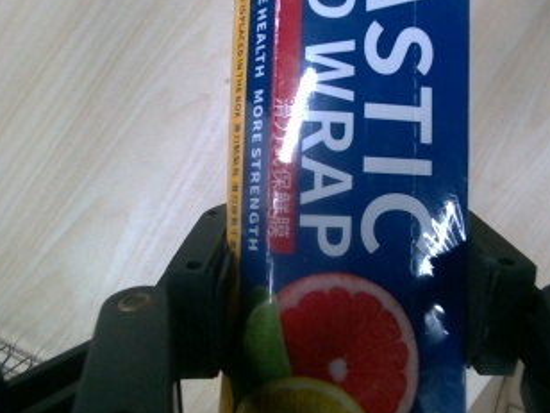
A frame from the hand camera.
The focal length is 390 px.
Q1. distance from camera to the spot at (352, 235)? Use a full sentence.
A1. In this image, the depth of the spot at (352, 235) is roughly 7.8 cm.

Q2. distance from camera to the spot at (393, 231)? Use a full sentence.
A2. In this image, the depth of the spot at (393, 231) is roughly 7.8 cm.

Q3. distance from camera to the spot at (161, 163)? Use a full sentence.
A3. In this image, the depth of the spot at (161, 163) is roughly 22.1 cm.

Q4. distance from camera to the spot at (238, 319)? Use a full sentence.
A4. In this image, the depth of the spot at (238, 319) is roughly 8.1 cm.

Q5. distance from camera to the spot at (175, 197)? Use a full sentence.
A5. In this image, the depth of the spot at (175, 197) is roughly 22.2 cm.

Q6. distance from camera to the spot at (397, 306)? Use a full sentence.
A6. In this image, the depth of the spot at (397, 306) is roughly 7.6 cm.

